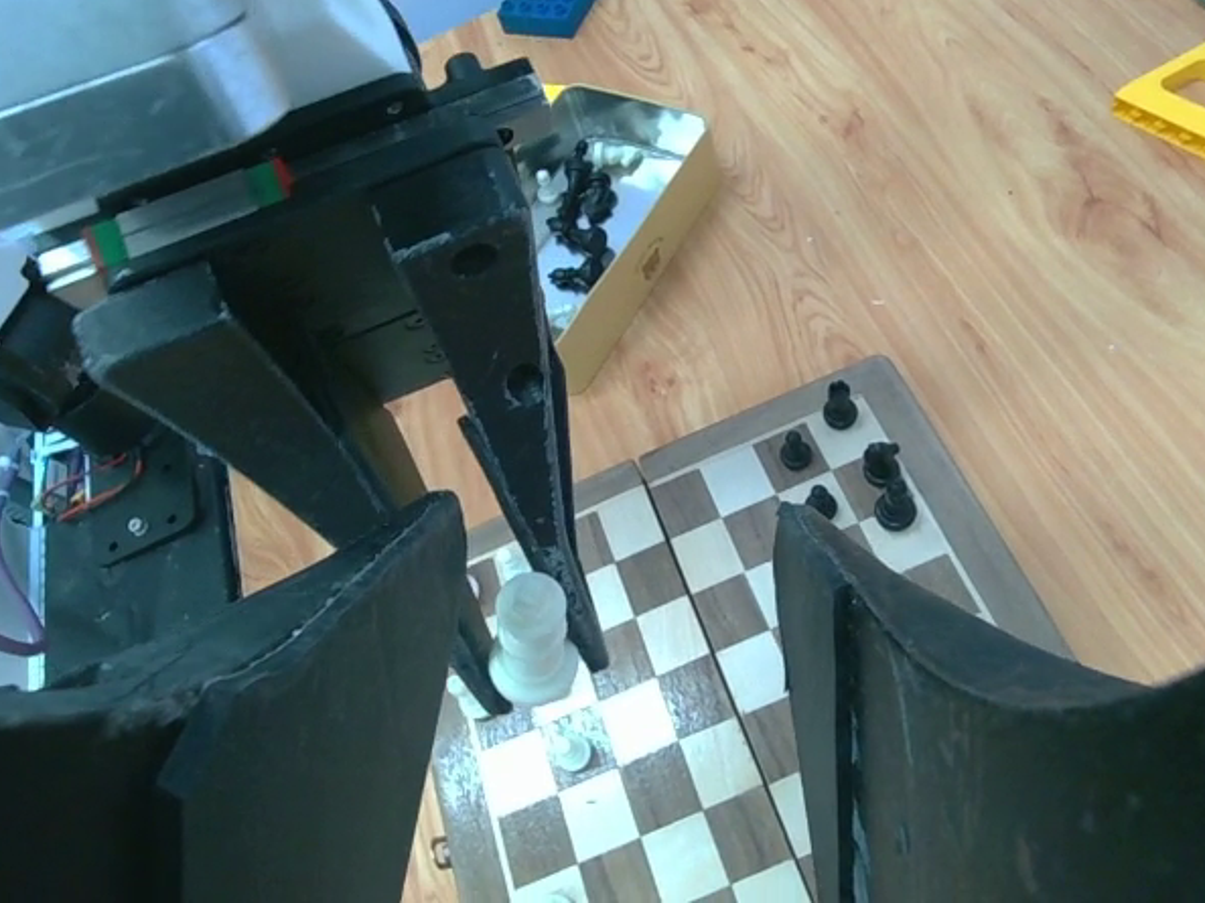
Input: Distance of the board seen at (674,822) relative to the white pawn seen at (536,660)? [centimetres]
Output: I'd say 23.4 centimetres.
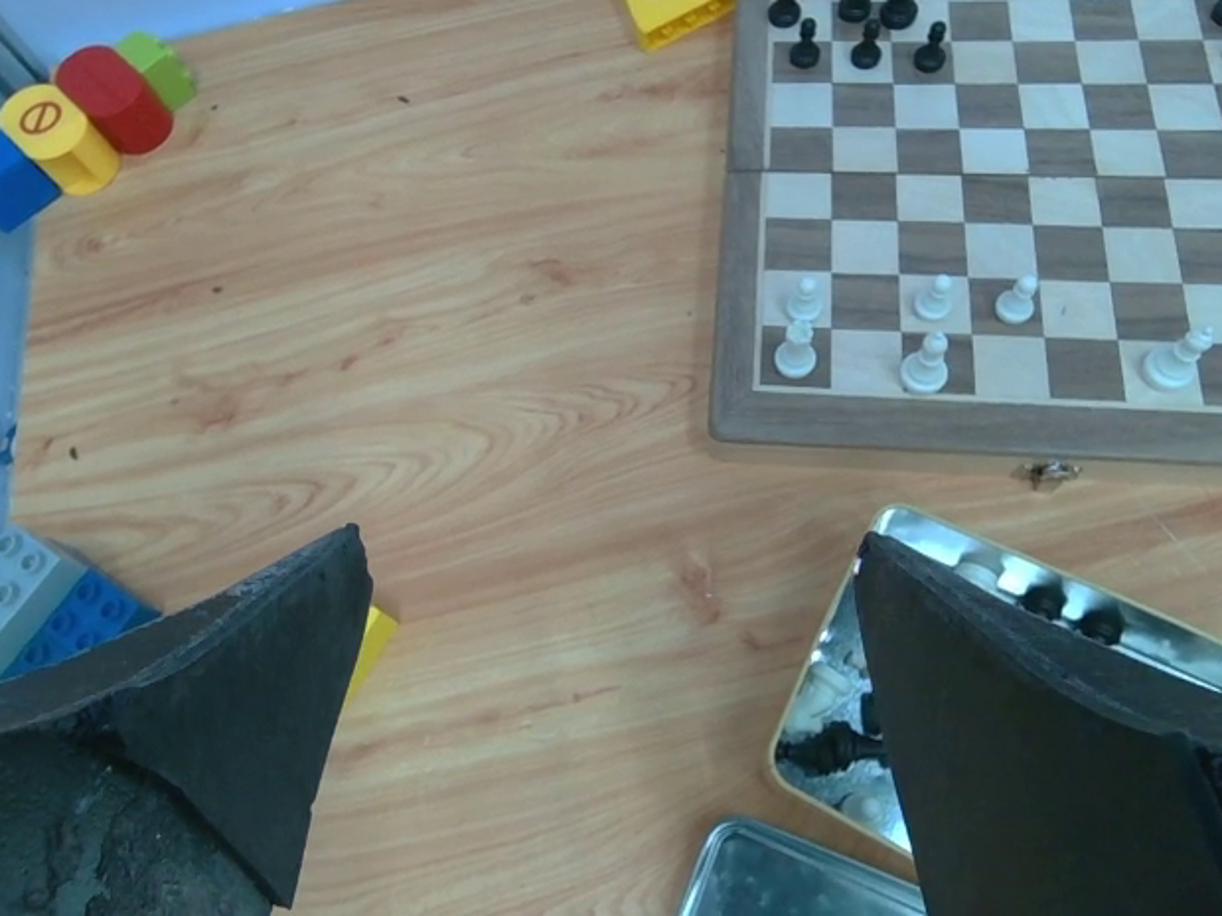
Input: Distance of the board seen at (1118,166) relative to the white pawn seen at (1171,362)? [centimetres]
Output: I'd say 10.7 centimetres.
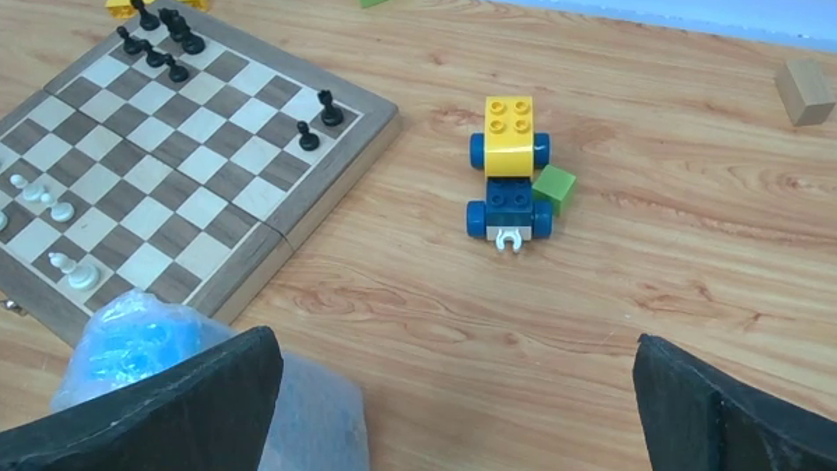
Input: Distance of the board seen at (186,176) relative to the yellow block seen at (507,108)? [centimetres]
Output: I'd say 25.8 centimetres.
